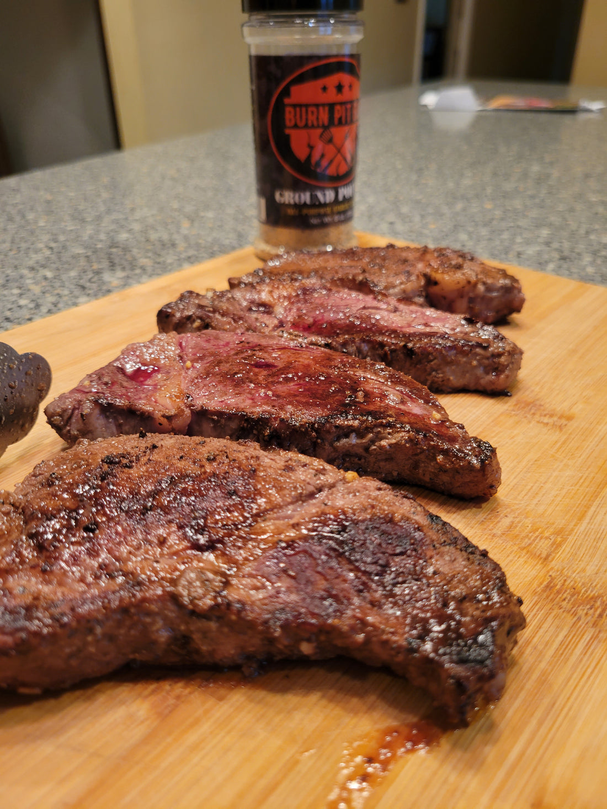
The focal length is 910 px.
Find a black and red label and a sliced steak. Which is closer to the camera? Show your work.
Black and red label: at (306, 138), depth ~ 41.3 cm
Sliced steak: at (282, 408), depth ~ 31.3 cm
Depths: 31.3 < 41.3
Answer: sliced steak
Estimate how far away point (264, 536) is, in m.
0.268
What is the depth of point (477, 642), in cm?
25.6
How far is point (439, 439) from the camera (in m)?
0.308
